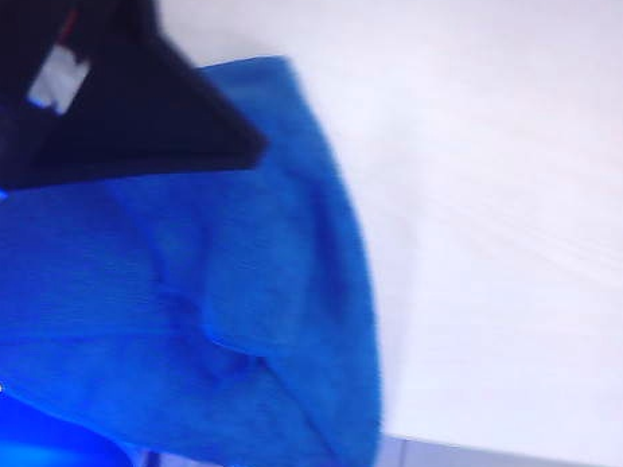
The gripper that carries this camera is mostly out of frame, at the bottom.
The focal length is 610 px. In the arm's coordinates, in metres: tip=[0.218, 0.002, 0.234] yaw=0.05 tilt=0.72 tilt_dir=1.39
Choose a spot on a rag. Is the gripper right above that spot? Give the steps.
Rag: pixel (186, 294)
Where the gripper would land: (228, 363)
Gap right in the picture ≈ -0.020 m
Gap up in the picture ≈ 0.031 m
Picture right, in the arm's axes = (cos(yaw), sin(yaw)) = (cos(0.05), sin(0.05)) = (0.999, 0.050)
Picture up, in the arm's axes = (-sin(yaw), cos(yaw)) = (-0.050, 0.999)
Move = gap right * picture right + gap up * picture up = -0.020 * (0.999, 0.050) + 0.031 * (-0.050, 0.999) = (-0.022, 0.030) m
New position = tip + move = (0.218, 0.002) + (-0.022, 0.030) = (0.196, 0.032) m
Distance to move = sqrt((-0.022)^2 + 0.030^2) = 0.037 m
Lined up (within 0.02 m)? 0.037 >= 0.02, so no
